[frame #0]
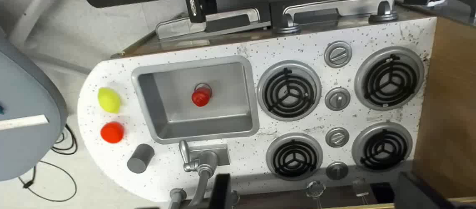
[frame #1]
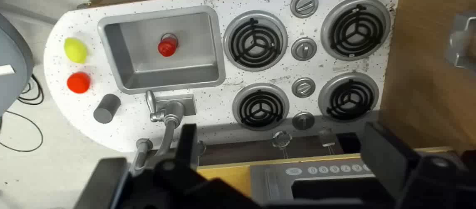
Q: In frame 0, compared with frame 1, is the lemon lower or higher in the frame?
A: Lower.
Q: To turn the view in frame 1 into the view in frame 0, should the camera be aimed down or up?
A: Up.
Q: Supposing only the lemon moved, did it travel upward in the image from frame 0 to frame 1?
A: Yes.
